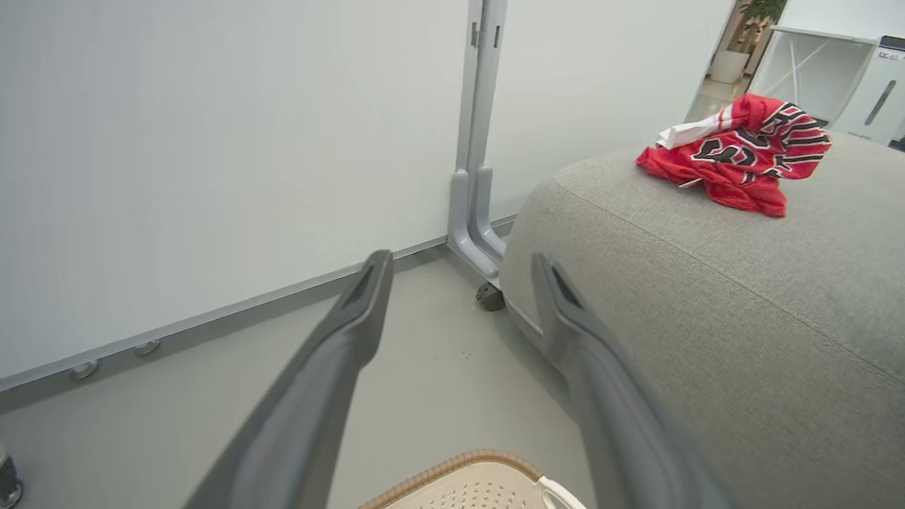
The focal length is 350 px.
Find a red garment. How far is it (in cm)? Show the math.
Location: (771, 145)
Endpoints: (714, 199), (757, 95)
Apparent size = √((757 - 714)² + (199 - 95)²) = 113 px
Actual size ≈ 12.0 cm
Depth = focal length × actual size / apparent size = 350 × 12.0 / 113 = 37.2 cm
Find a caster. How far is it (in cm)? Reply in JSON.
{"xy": [488, 295], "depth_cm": 69.9}
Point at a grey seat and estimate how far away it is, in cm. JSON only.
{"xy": [749, 301], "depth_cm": 31.7}
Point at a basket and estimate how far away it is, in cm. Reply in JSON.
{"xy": [485, 479], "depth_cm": 35.6}
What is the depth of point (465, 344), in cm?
64.5
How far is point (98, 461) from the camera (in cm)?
42.6
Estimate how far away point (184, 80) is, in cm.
39.6
